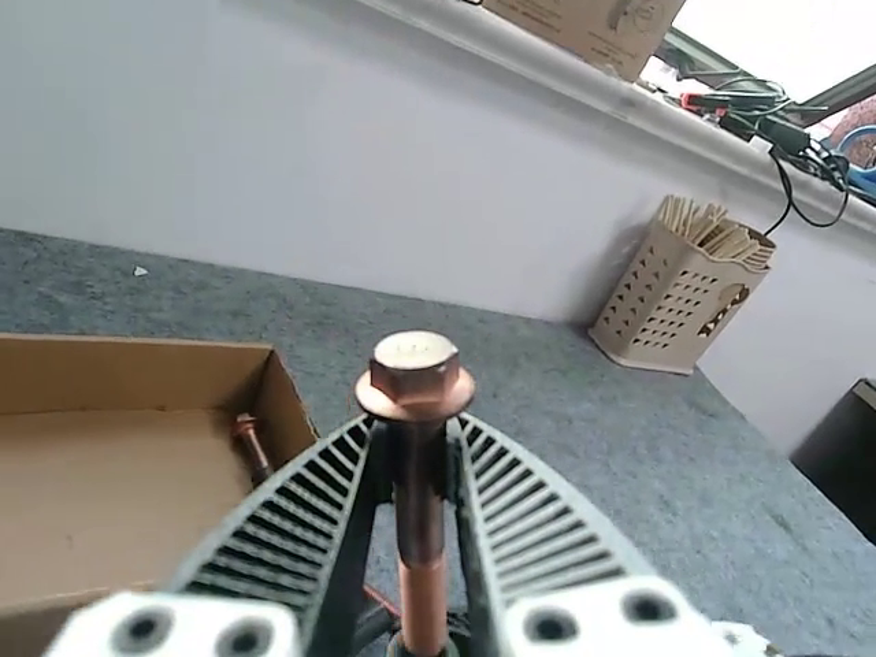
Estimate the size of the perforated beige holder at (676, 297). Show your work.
Physical span ≈ 14.9 cm
Opposite edges: (640, 367), (705, 253)
Apparent span = √((705 - 640)² + (367 - 253)²) = 131 px
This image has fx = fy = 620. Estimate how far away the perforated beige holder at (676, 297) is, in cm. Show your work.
Depth = focal length · physical span / apparent span = 620 · 14.9 / 131 = 70.5 cm
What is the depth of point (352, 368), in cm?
48.4
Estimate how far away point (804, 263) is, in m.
0.79
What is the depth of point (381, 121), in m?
0.50
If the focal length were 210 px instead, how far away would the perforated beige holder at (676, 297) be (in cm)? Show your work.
Depth = focal length · physical span / apparent span = 210 · 14.9 / 131 = 23.9 cm
